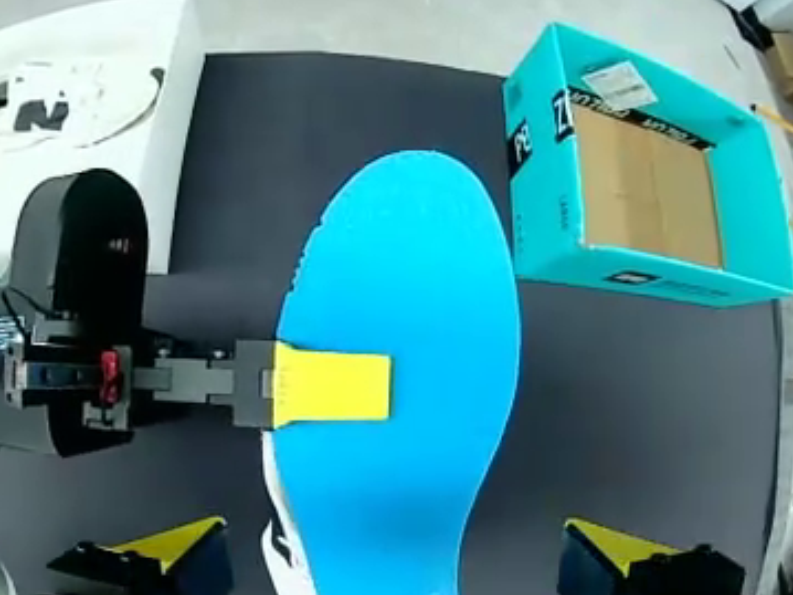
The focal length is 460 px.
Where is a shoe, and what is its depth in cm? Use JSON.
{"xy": [288, 589], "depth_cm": 43.7}
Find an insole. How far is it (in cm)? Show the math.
Pixel: (398, 456)
Endpoints: (273, 431), (497, 450)
Apparent size = √((497 - 273)² + (450 - 431)²) = 225 px
True size ≈ 8.0 cm
Depth = focal length · true size / apparent size = 460 · 8.0 / 225 = 16.4 cm
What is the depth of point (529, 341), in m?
0.549
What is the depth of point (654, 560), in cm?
7.5
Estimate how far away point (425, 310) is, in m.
0.161
